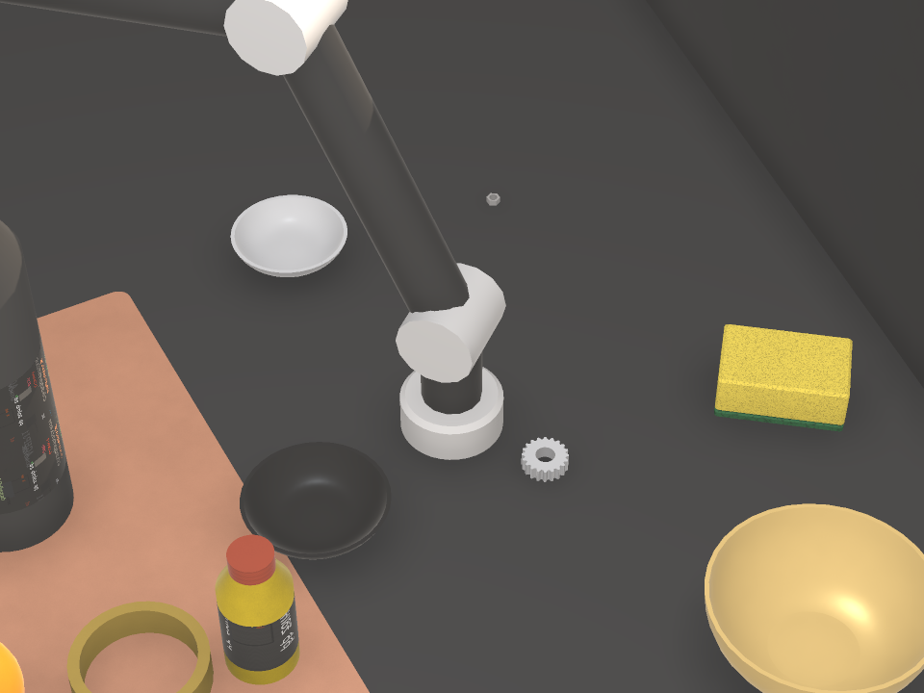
Query: Please report the distance between the lens and the bowl at pixel (818, 602). In m, please.
Result: ~1.34 m.
Query: Could you estimate how far the sponge at pixel (783, 377) is from the camera? In m, please.
Result: ~1.44 m.
Query: distance from camera to the gear at pixel (545, 450)? In m, please.
Result: ~1.43 m.
Query: Camera-to-surface at (397, 275) range? In m, please.
Result: ~1.34 m.
